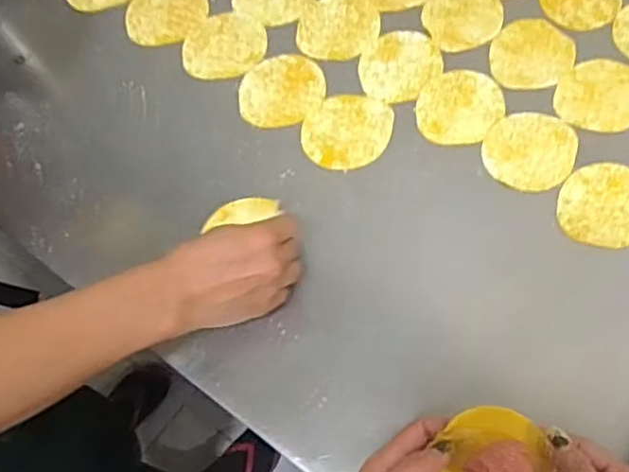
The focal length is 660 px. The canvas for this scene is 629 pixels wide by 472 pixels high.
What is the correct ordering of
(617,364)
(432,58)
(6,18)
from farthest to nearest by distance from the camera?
(6,18) → (432,58) → (617,364)

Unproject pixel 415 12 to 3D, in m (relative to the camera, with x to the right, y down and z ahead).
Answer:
(0.109, -0.230, 0.675)

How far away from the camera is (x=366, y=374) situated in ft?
1.770

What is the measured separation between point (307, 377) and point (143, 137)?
0.287 metres

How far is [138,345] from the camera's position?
458 millimetres

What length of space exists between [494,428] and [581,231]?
23.1 cm

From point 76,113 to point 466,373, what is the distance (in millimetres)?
445

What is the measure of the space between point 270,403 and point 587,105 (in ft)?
1.310

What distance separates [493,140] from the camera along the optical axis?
0.600 metres

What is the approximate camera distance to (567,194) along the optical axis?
0.564 meters

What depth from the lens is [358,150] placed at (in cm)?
61.6

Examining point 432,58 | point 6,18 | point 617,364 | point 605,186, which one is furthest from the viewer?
point 6,18

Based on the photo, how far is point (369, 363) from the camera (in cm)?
54.3

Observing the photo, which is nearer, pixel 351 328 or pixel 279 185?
pixel 351 328

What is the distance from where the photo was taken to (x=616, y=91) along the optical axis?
23.75 inches

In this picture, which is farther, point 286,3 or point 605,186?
point 286,3

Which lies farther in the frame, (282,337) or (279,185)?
(279,185)

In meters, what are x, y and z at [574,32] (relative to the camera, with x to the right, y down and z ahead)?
(0.267, -0.206, 0.641)

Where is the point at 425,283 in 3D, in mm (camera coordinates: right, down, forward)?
(100, 42, 564)

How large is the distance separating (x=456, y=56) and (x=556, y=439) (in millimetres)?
403

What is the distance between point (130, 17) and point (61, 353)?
0.416m

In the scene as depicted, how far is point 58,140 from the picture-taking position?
2.160ft

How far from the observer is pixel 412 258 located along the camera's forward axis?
57.4cm
